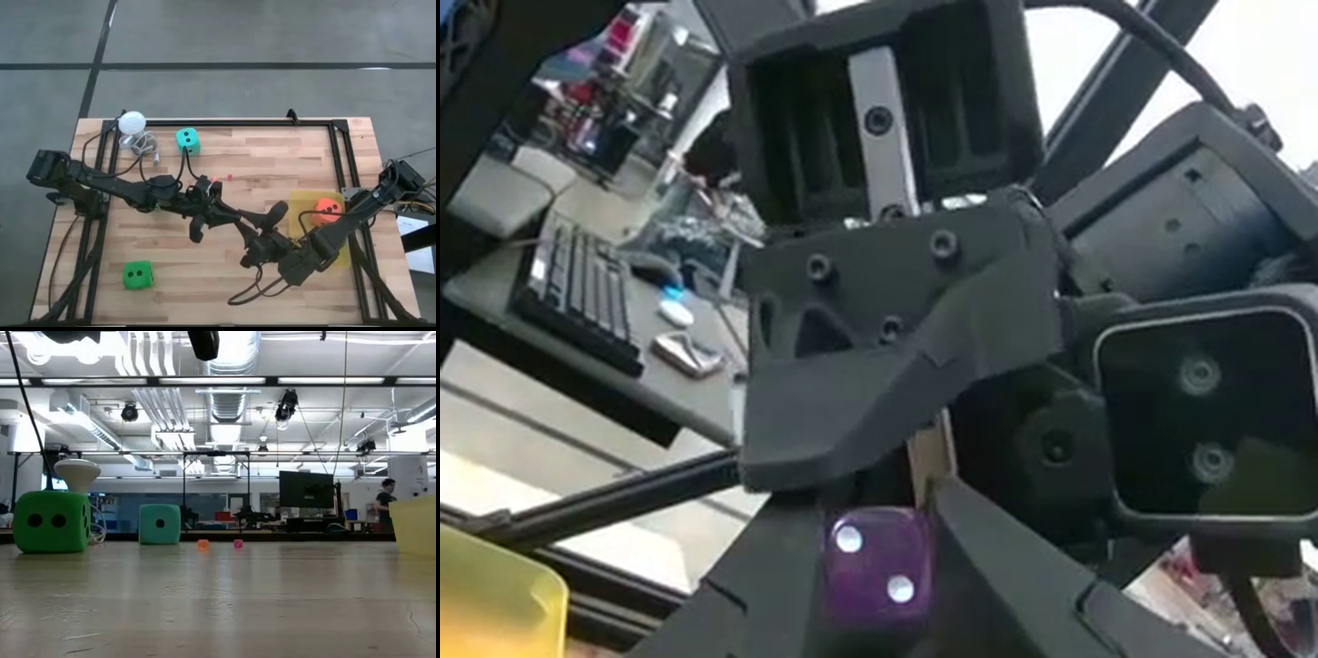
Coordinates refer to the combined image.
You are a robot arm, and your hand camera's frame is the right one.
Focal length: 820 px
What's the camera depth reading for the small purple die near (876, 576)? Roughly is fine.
10 centimeters

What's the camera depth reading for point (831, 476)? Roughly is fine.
10 centimeters

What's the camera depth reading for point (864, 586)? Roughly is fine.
10 centimeters

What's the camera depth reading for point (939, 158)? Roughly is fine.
18 centimeters

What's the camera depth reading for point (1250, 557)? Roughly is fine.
18 centimeters

